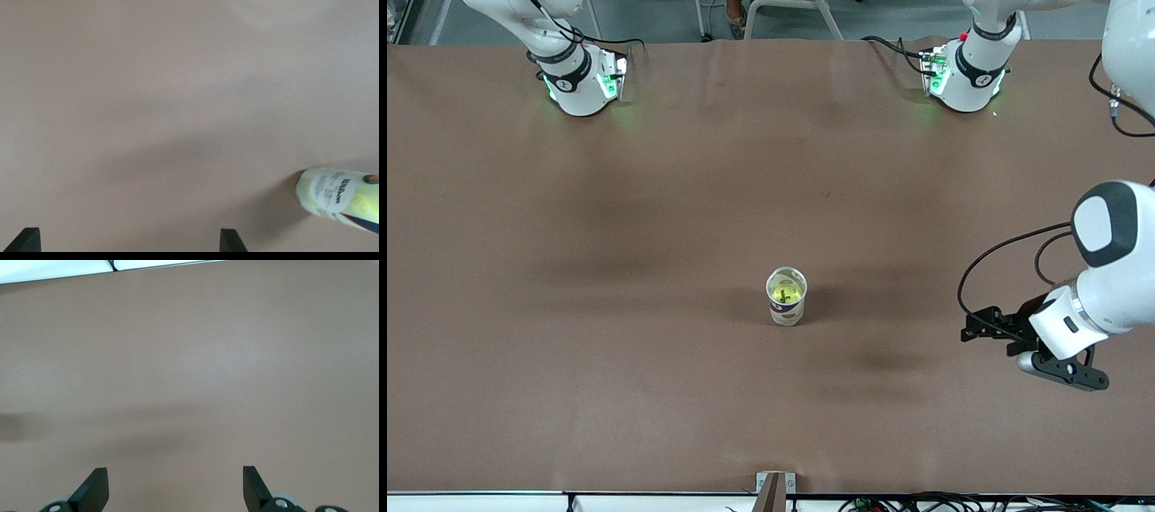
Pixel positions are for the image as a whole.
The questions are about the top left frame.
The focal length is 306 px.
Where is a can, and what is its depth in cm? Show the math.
Location: (350, 200)
Opposite edges: (345, 223), (353, 171)
Size in the image = √((353 - 345)² + (223 - 171)²) = 53 px
Physical size ≈ 7.0 cm
Distance = focal length × physical size / size in the image = 306 × 7.0 / 53 = 40.4 cm
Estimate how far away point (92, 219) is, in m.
0.400
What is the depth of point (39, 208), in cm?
38.3
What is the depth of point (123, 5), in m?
0.413
